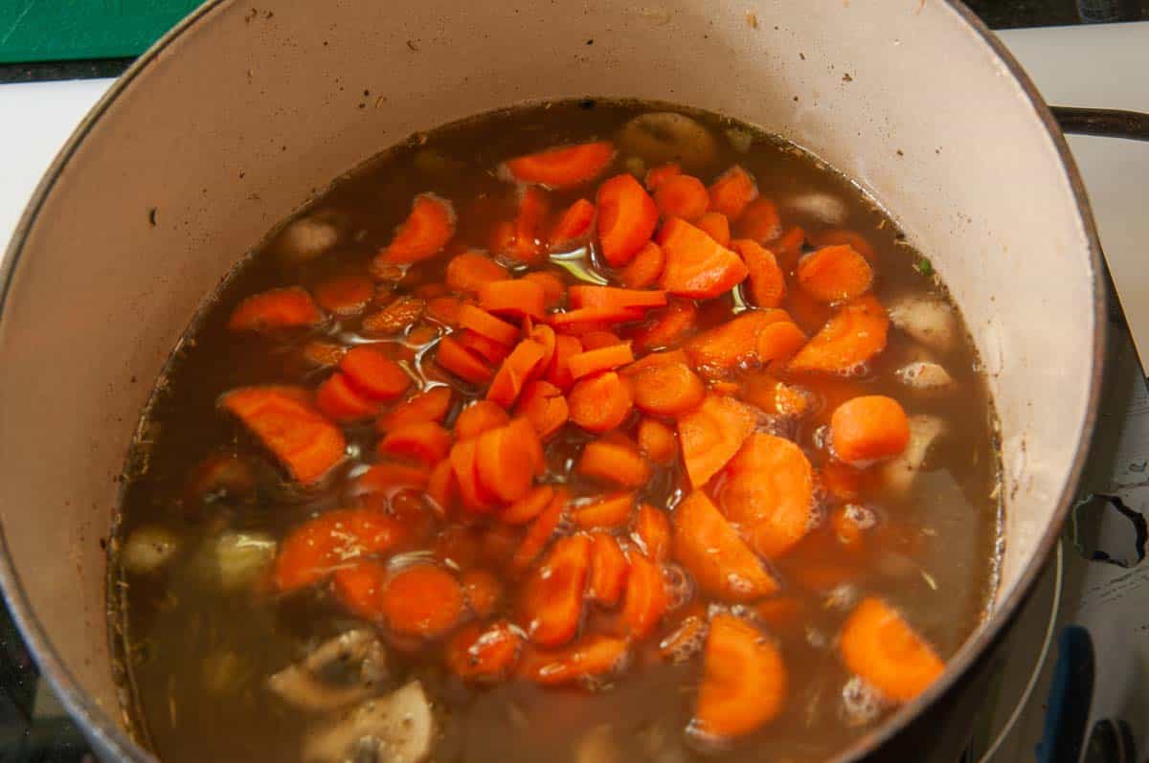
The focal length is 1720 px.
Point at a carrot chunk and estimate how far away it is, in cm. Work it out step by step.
Position in the image: (769, 493)
Opposite edges: (762, 432), (776, 557)
Size in the image = √((776 - 762)² + (557 - 432)²) = 126 px
True size ≈ 3.1 cm
Distance = focal length · true size / size in the image = 1720 · 3.1 / 126 = 42.3 cm
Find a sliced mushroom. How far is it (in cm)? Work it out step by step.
Position in the image: (326, 670)
Opposite edges: (278, 694), (386, 653)
Size in the image = √((386 - 278)² + (694 - 653)²) = 116 px
True size ≈ 2.7 cm
Distance = focal length · true size / size in the image = 1720 · 2.7 / 116 = 40.0 cm
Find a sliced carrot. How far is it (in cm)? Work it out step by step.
Position in the image: (333, 545)
Opposite edges: (272, 569), (397, 520)
Size in the image = √((397 - 272)² + (569 - 520)²) = 134 px
True size ≈ 3.3 cm
Distance = focal length · true size / size in the image = 1720 · 3.3 / 134 = 42.4 cm
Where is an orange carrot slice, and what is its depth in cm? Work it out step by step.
Position in the image: (288, 429)
Opposite edges: (232, 390), (337, 463)
Size in the image = √((337 - 232)² + (463 - 390)²) = 128 px
True size ≈ 3.3 cm
Distance = focal length · true size / size in the image = 1720 · 3.3 / 128 = 44.3 cm
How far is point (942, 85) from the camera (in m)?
0.441
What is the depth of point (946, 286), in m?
0.467
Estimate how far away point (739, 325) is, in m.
0.451
